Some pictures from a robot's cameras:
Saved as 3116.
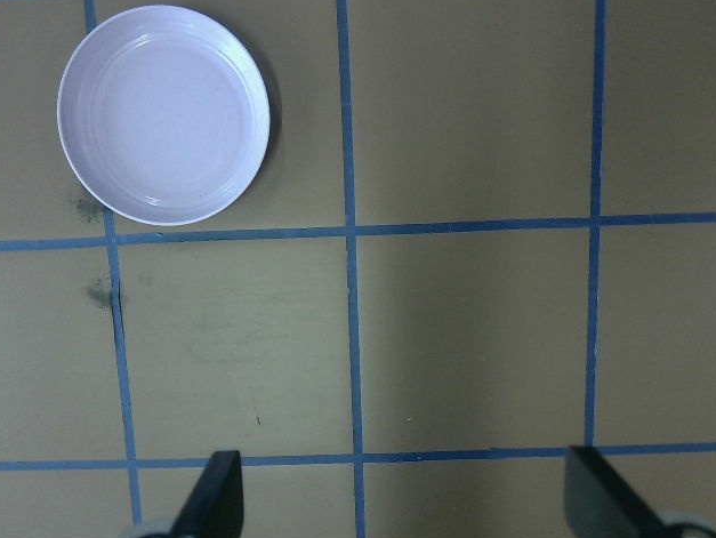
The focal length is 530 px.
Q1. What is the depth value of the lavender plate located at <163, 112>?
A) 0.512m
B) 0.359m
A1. A

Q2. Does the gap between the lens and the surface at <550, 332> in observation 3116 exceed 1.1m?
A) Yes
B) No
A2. B

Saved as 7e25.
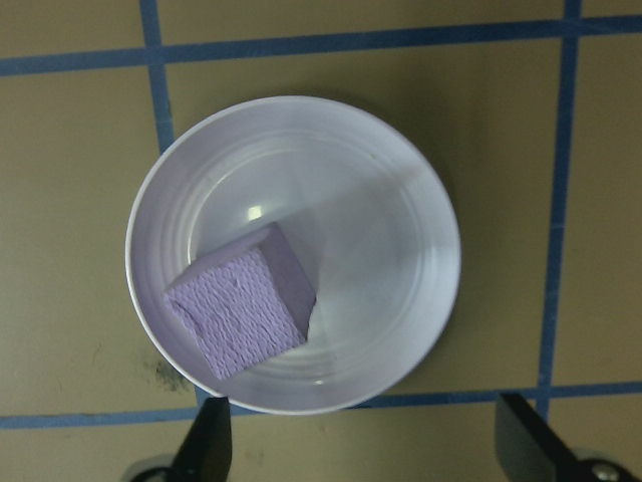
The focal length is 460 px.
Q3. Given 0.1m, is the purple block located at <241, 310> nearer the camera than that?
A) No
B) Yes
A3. A

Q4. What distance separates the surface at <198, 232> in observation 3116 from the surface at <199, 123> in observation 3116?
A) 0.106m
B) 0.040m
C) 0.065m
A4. A

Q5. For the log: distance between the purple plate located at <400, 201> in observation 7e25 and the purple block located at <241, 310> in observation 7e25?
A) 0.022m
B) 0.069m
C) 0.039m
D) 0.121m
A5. D

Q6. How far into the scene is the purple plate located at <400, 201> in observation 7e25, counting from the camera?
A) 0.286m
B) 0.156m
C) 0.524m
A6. A

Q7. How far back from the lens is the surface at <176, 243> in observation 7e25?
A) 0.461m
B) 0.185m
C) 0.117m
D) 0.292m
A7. D

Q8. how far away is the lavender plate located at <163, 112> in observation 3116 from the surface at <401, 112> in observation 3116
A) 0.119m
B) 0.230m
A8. B

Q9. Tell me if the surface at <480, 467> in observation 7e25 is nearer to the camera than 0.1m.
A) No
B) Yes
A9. A

